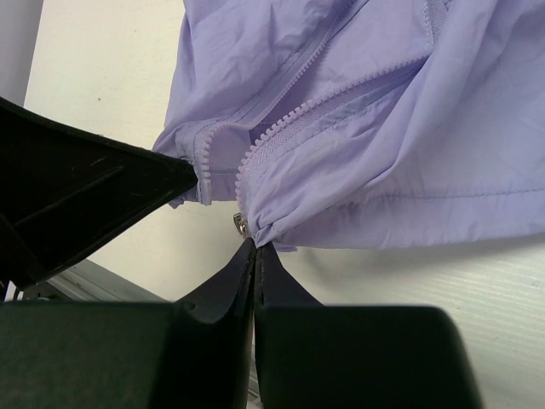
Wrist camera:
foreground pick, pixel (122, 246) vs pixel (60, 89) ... pixel (122, 246)
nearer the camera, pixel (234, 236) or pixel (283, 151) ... pixel (283, 151)
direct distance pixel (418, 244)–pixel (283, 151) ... 106 mm
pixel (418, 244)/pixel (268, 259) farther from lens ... pixel (418, 244)
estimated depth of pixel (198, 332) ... 43 mm
